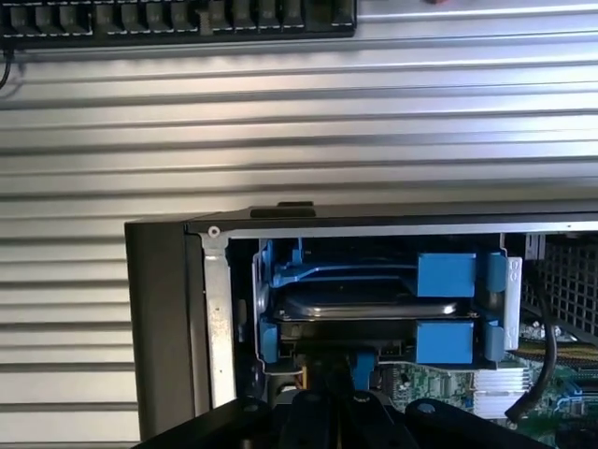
Is point (x=505, y=384) less than 0.2 meters away from where the picture was taken? (Y/N)
Answer:
N
Where along the depth axis is the disk at pixel (x=369, y=301), counting from the camera (metres)? A rough figure will do. Reply in plain English.
Answer:
From the viewpoint of this photo, the disk at pixel (x=369, y=301) is 0.18 meters away.
Does the camera see point (x=260, y=133) at a greater distance than point (x=518, y=306)? (Y/N)
Answer:
Y
How far does point (x=243, y=36) lie from the point of view of this shot (metres)? A rough figure will do. Reply in plain English.
Answer:
The camera is separated from point (x=243, y=36) by 0.30 meters.
